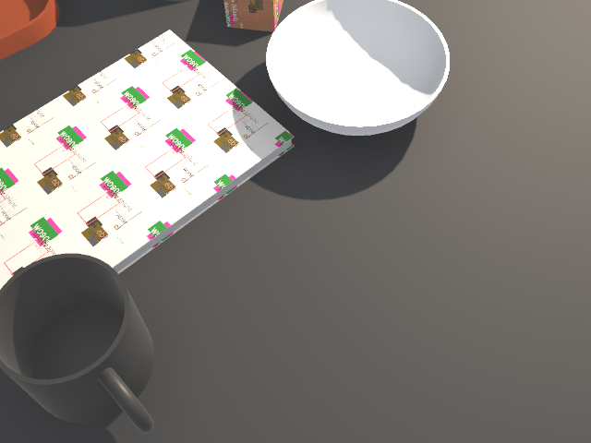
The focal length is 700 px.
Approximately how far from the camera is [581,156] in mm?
566

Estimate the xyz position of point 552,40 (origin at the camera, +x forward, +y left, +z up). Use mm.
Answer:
(635, -232, 164)

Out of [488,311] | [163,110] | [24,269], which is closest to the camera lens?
[24,269]

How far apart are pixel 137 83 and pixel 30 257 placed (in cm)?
17.9

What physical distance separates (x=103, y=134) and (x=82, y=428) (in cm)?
23.6

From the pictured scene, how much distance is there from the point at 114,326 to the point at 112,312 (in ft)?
0.037

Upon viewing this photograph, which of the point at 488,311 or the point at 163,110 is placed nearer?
the point at 488,311

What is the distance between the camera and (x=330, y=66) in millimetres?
618

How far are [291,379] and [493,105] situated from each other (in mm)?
293

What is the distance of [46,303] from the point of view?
1.549 feet

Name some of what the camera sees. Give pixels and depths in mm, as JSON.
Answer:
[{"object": "book", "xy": [128, 158], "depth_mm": 560}, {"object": "mug", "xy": [70, 335], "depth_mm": 490}, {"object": "bowl", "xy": [357, 65], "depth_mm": 619}]

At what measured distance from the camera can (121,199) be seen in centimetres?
53.9

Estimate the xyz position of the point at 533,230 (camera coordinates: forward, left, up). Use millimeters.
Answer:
(531, -179, -7)

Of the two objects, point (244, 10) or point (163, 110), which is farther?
point (244, 10)

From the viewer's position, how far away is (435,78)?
0.576 meters

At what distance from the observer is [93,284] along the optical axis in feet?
1.545

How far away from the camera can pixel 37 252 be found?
0.516 meters

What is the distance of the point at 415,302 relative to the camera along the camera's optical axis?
19.76 inches
